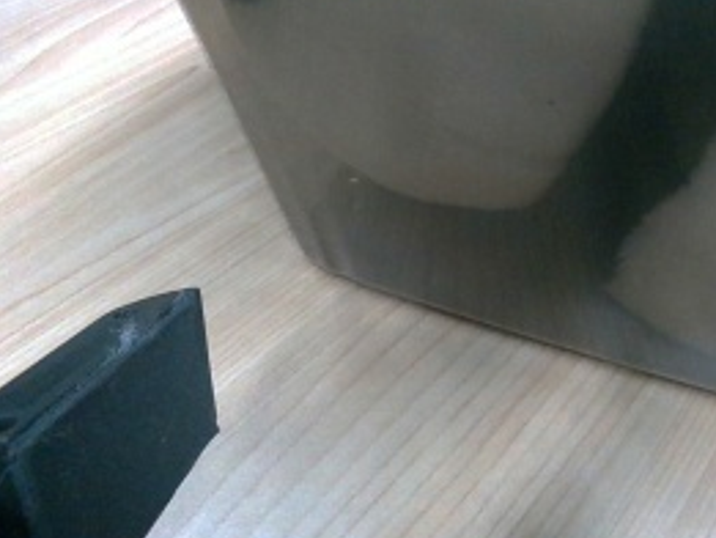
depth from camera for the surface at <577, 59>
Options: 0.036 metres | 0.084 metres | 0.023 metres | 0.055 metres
0.084 metres
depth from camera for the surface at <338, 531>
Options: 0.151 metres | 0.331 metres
0.151 metres
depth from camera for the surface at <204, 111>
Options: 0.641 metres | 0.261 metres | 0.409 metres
0.261 metres
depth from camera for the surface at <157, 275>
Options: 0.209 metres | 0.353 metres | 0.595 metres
0.209 metres
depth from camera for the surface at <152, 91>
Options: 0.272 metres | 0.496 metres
0.272 metres
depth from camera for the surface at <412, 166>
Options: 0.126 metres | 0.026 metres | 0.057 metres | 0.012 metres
0.126 metres
